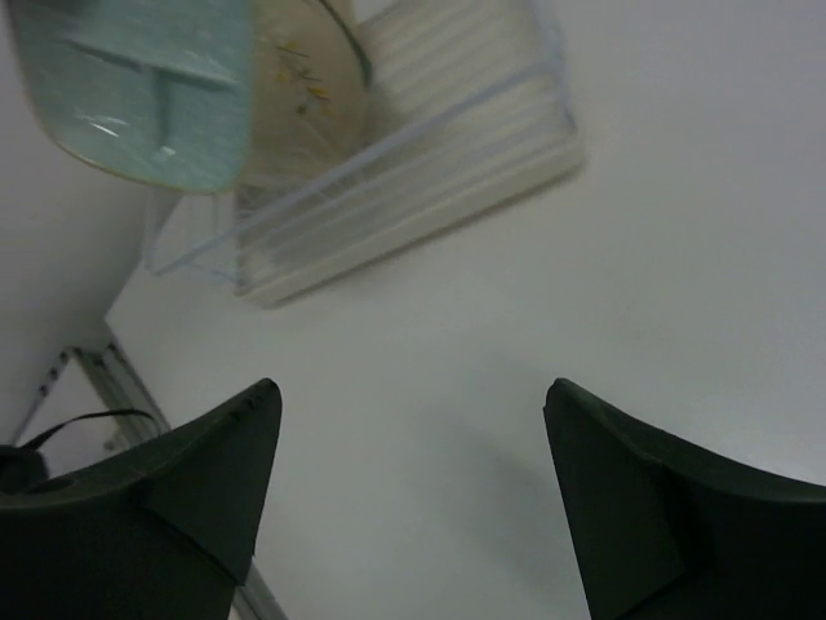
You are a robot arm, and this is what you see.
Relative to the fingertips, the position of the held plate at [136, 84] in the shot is higher.
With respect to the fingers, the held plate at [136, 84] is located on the left.
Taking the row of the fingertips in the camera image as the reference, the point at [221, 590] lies below it.
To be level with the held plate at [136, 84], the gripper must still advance 21.5 centimetres.
